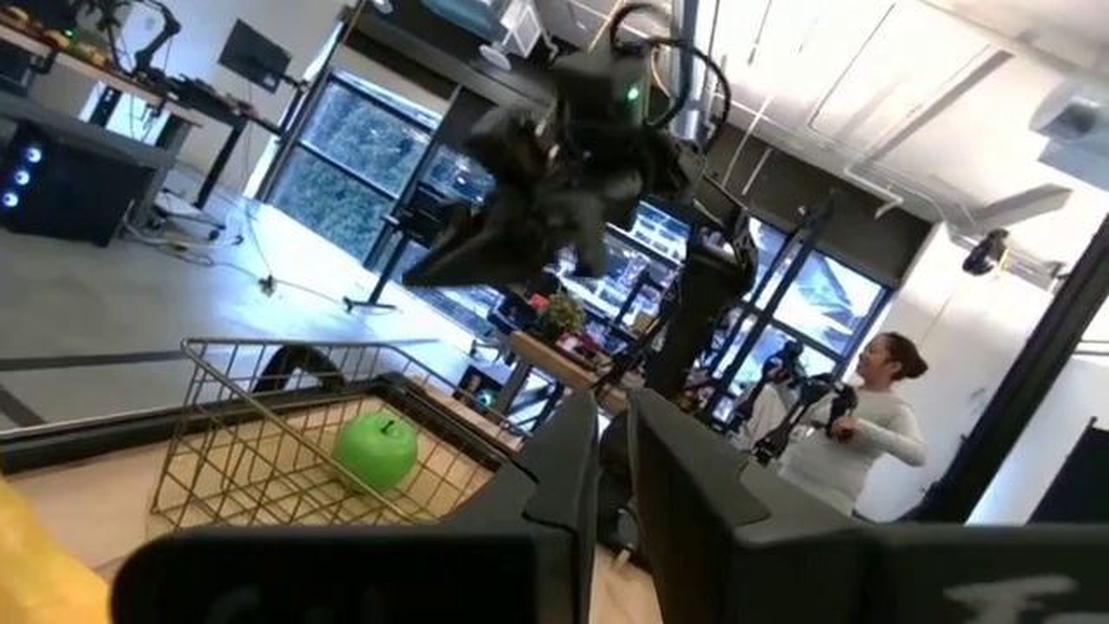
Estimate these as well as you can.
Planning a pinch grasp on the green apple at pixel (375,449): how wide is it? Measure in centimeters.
8 centimeters or so.
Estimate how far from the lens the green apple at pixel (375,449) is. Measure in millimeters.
I'd say 528 millimeters.
